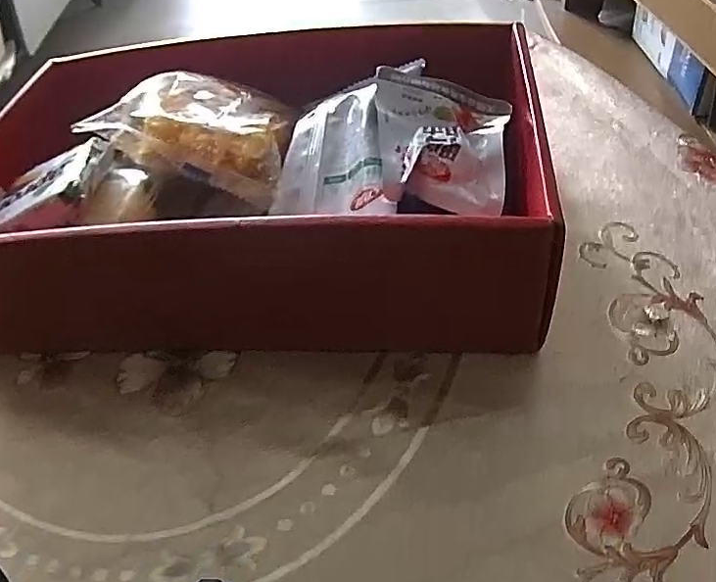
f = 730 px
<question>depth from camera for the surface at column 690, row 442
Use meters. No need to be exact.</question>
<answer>0.25m</answer>
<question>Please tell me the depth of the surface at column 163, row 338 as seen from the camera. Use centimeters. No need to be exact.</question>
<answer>30cm</answer>
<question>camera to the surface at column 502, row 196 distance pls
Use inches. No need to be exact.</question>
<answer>12in</answer>
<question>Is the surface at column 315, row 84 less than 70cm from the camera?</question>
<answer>yes</answer>
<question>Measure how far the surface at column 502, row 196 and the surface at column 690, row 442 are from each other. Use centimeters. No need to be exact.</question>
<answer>12cm</answer>
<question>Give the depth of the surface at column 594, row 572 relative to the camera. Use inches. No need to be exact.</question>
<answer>9in</answer>
